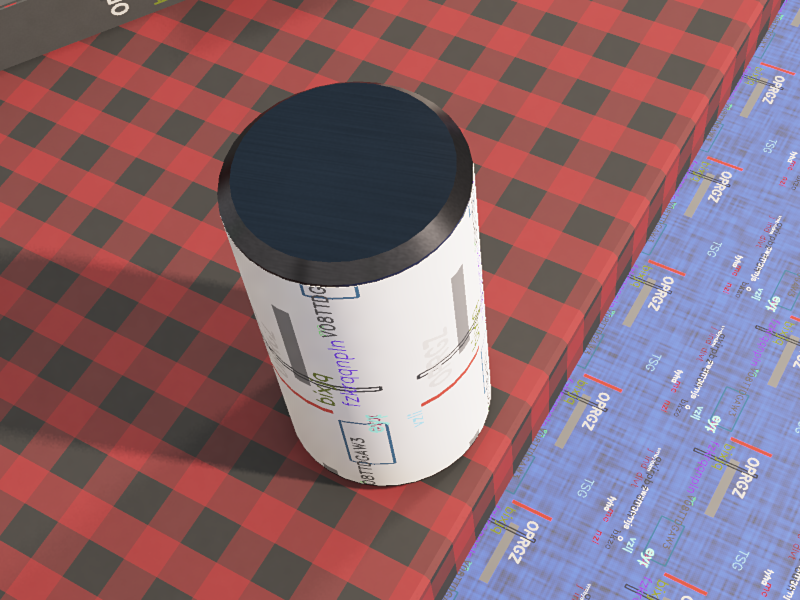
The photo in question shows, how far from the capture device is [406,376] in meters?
0.358

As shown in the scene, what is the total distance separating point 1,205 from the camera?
0.496 m

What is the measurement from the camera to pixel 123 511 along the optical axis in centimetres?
42.1

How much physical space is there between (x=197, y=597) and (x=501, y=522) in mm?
869

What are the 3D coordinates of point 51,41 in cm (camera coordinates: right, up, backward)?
(-14.2, 10.5, -53.4)

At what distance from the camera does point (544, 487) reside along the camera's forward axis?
126.3 cm

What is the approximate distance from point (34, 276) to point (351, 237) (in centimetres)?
19.7

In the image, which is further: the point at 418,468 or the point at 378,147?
the point at 418,468

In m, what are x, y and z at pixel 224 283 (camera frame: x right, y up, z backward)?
(-0.062, 0.006, -0.466)

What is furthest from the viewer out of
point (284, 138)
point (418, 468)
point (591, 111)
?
point (591, 111)

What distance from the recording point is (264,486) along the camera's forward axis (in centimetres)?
42.1

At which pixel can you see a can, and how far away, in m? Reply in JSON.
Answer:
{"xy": [364, 275], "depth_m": 0.317}

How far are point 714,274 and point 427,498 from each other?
1.020 m

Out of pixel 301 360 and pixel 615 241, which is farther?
pixel 615 241

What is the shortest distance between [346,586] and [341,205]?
13.3cm

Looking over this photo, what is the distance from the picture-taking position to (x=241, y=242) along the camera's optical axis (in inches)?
12.83

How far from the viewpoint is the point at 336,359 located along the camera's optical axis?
34.8 cm

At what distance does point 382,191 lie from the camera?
12.87 inches
